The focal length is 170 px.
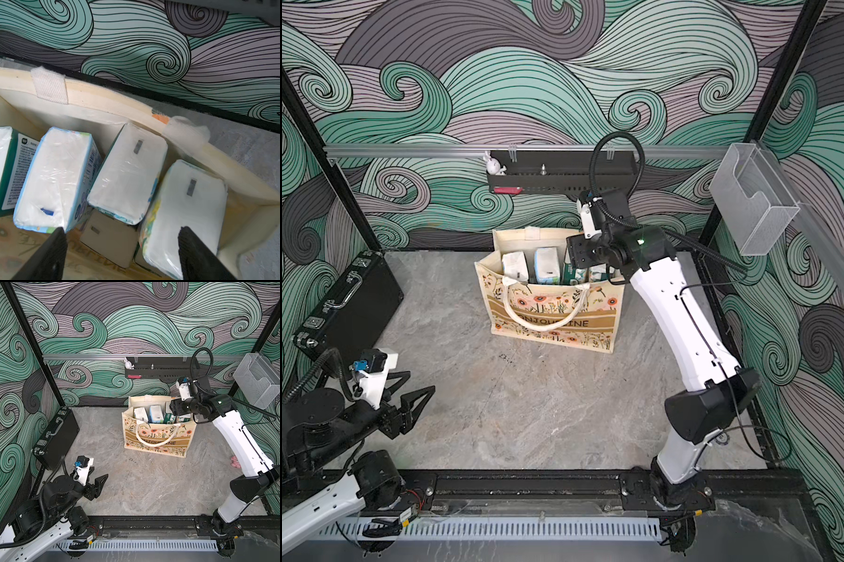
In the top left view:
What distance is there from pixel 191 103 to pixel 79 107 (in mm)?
432

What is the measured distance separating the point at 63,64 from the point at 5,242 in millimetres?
533

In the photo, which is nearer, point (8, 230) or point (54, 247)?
point (54, 247)

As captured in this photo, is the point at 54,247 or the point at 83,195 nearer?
the point at 54,247

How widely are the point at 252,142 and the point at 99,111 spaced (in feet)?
1.581

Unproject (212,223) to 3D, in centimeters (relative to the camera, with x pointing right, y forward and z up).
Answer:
(6.4, 16.3, -7.0)

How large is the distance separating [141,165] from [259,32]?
14.22 inches

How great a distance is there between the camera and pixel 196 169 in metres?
0.181

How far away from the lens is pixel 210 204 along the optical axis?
169mm

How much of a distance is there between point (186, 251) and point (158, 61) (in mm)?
455

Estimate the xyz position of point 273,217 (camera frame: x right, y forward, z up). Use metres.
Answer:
(0.108, 0.155, -0.060)

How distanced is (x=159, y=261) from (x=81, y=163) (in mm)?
114

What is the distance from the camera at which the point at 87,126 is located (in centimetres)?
22.6

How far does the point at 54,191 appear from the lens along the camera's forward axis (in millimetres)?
166

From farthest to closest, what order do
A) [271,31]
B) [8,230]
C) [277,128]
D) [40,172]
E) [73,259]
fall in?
[277,128]
[271,31]
[73,259]
[8,230]
[40,172]

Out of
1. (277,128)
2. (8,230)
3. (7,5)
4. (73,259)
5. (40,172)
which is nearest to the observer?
(40,172)

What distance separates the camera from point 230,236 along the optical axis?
0.163 meters

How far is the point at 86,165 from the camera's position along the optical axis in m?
0.186

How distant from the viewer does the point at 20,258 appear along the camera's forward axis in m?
0.172

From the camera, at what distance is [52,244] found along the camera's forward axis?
0.245 feet

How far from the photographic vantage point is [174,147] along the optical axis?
0.633ft

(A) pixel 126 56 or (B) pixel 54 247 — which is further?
(A) pixel 126 56

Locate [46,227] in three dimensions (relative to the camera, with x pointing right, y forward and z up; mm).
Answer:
(-92, 155, -81)
